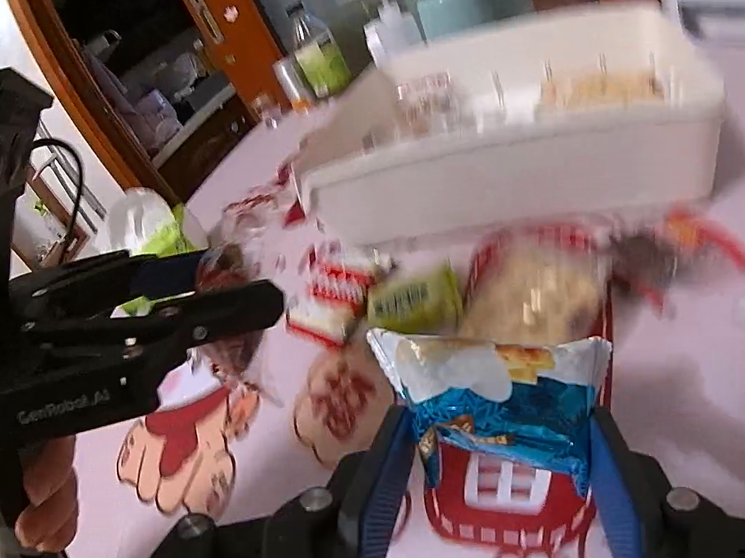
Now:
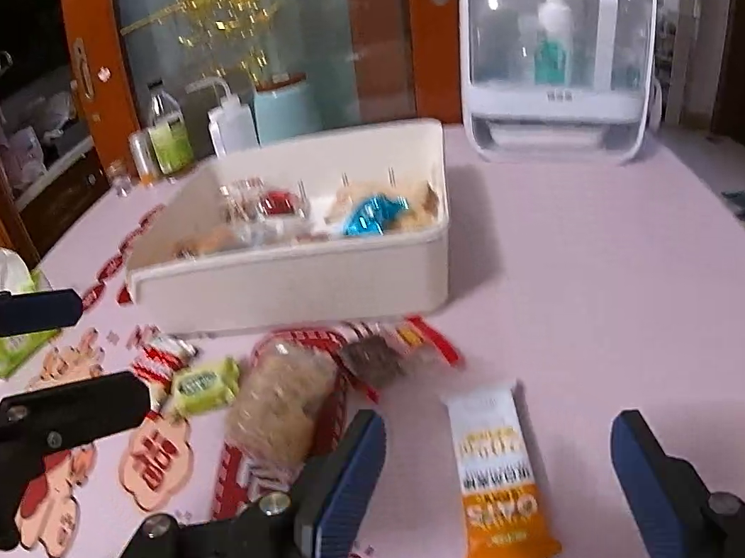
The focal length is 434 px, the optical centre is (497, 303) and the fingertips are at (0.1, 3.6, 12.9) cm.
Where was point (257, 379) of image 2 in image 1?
[493, 286]
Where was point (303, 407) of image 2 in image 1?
[568, 317]
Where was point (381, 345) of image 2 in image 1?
[649, 243]
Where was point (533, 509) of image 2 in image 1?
out of view
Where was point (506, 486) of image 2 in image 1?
out of view
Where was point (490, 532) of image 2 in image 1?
out of view
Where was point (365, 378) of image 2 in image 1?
[640, 283]
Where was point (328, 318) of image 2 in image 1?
[568, 212]
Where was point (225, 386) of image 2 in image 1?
[443, 299]
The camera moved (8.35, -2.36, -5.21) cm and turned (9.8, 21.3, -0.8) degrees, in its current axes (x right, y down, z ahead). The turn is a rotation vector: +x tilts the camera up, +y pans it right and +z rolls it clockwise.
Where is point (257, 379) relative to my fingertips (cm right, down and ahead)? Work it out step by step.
In image 1: (493, 286)
Lens distortion: too large to triangulate
Depth by eye ≈ 25.2 cm
Right of the camera ≈ -15.9 cm
Down from the camera ≈ 5.1 cm
Offset = (right, down, depth) - fingertips = (-15.9, 5.1, 25.2) - (0.1, 3.6, 12.9) = (-16.0, 1.5, 12.3) cm
Between the fingers? no
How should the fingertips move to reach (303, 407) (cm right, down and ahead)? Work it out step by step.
In image 1: (568, 317)
Lens distortion: too large to triangulate
Depth by eye ≈ 25.4 cm
Right of the camera ≈ -12.6 cm
Down from the camera ≈ 6.7 cm
Offset = (right, down, depth) - fingertips = (-12.6, 6.7, 25.4) - (0.1, 3.6, 12.9) = (-12.7, 3.1, 12.5) cm
Between the fingers? no
